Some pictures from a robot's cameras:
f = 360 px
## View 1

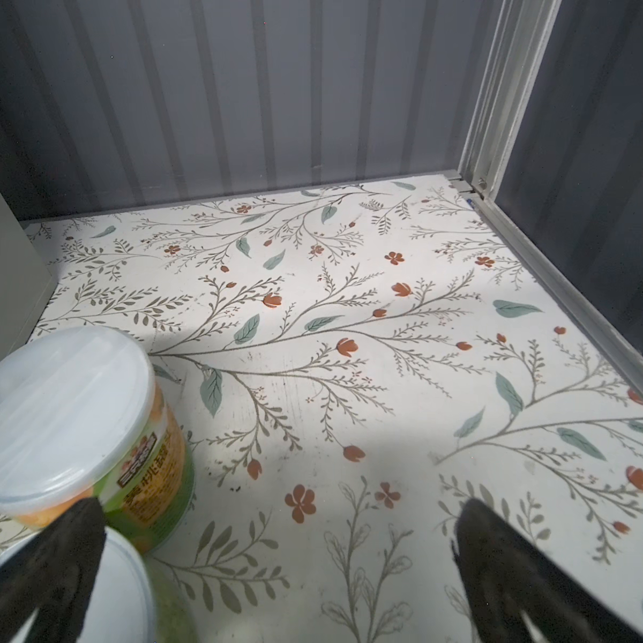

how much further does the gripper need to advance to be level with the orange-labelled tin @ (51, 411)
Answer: 1.9 inches
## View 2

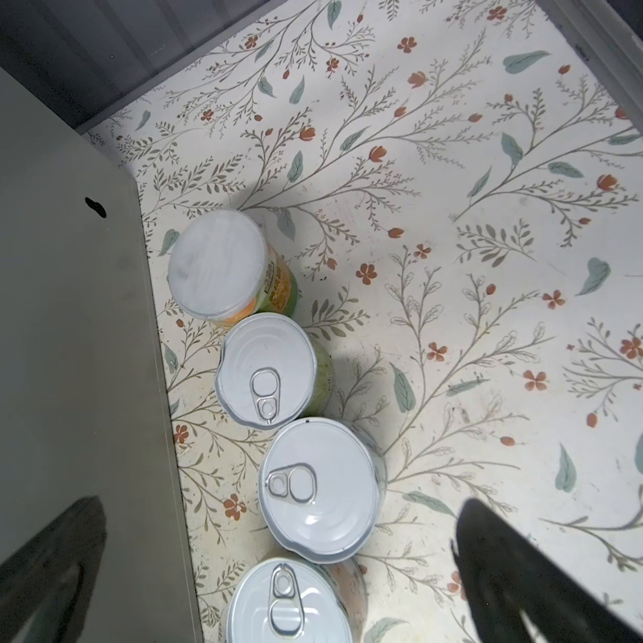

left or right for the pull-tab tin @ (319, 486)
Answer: right
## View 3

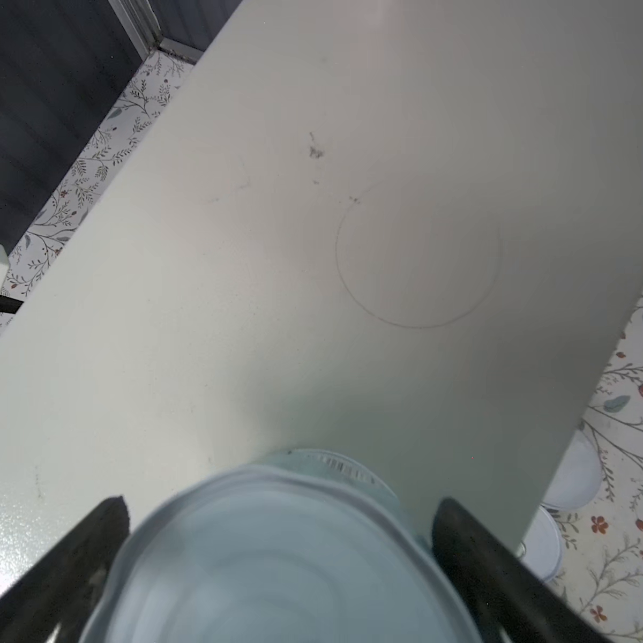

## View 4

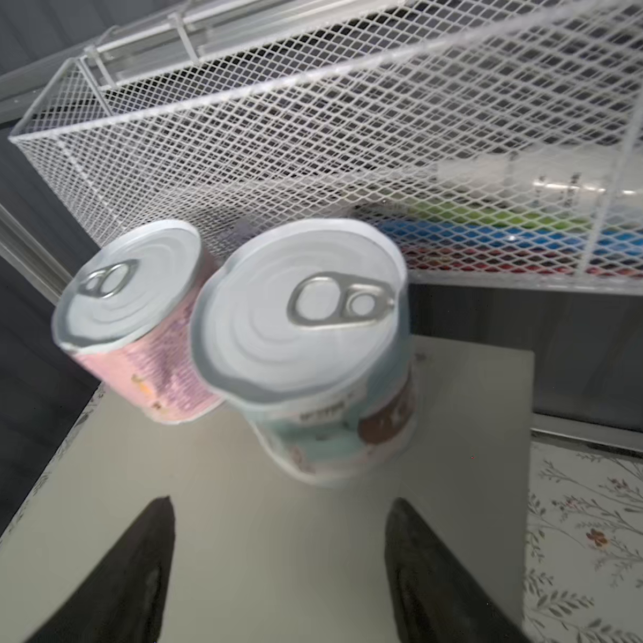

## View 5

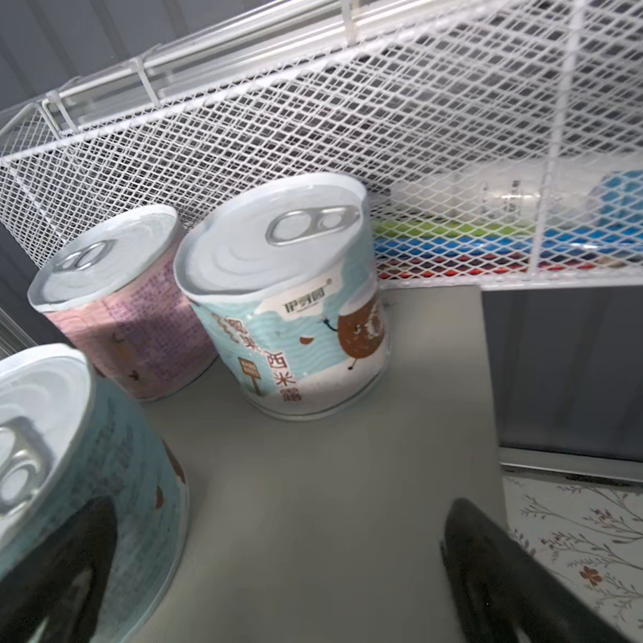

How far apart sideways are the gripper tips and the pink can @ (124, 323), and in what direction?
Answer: 2.5 inches to the left
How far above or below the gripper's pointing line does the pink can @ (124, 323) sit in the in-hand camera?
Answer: 0.6 inches up
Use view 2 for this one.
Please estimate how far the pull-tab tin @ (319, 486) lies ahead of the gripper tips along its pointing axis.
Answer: 3.5 inches
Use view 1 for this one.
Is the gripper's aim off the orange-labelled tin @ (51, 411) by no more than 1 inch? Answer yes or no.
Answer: no
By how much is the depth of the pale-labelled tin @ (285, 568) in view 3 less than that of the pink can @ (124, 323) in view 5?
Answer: 3.3 inches
